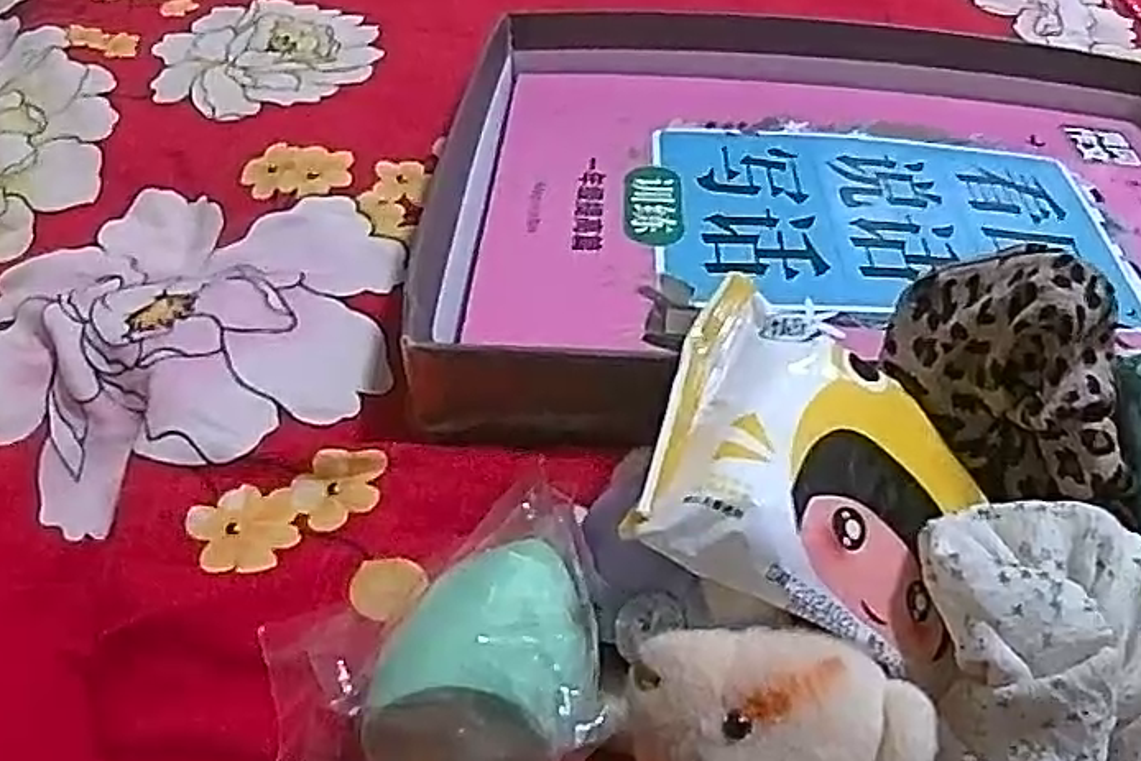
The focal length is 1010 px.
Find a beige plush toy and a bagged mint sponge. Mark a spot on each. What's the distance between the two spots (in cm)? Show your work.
Beige plush toy: at (762, 750), depth ≈ 17.7 cm
Bagged mint sponge: at (482, 668), depth ≈ 18.4 cm
Difference across the image ≈ 5.3 cm
Depth difference = 18.4 − 17.7 = 0.7 cm
Distance = √(difference across the image² + depth difference²) = √(5.3² + 0.7²) = 5.3 cm
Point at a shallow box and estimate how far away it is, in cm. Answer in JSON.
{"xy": [482, 377], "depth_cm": 24.2}
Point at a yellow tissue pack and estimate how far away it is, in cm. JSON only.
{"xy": [794, 475], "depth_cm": 19.4}
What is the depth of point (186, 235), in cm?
32.0
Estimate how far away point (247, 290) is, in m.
0.278
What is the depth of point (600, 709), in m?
0.193
